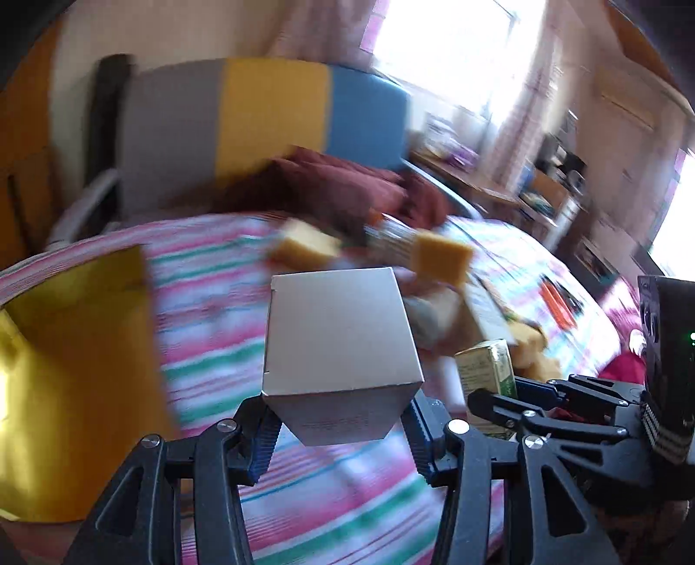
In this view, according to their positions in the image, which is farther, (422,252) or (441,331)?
(422,252)

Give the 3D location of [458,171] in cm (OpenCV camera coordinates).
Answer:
(60.4, -68.7, 116.9)

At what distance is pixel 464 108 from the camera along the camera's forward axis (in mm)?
1153

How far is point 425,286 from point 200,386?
26.2 cm

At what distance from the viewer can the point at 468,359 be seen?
18.7 cm

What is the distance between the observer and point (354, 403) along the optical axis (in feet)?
0.270

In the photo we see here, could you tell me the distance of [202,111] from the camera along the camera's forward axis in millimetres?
606

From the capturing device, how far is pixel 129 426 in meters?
0.156

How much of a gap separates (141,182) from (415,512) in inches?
41.09

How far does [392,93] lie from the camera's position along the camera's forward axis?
32.08 inches

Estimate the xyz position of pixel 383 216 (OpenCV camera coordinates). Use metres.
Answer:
(0.063, -0.132, 0.386)

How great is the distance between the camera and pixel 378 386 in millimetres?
74

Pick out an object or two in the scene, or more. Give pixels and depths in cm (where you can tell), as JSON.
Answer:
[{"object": "plain beige carton", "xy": [339, 343], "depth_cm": 8.3}, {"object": "striped tablecloth", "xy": [208, 304], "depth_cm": 26.5}, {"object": "gold container", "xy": [74, 373]}]

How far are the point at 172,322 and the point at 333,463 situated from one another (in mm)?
208

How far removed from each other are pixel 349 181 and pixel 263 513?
17.62 inches

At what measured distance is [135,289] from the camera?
0.231m

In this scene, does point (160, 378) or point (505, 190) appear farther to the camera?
point (505, 190)

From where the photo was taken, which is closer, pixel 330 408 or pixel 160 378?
pixel 330 408
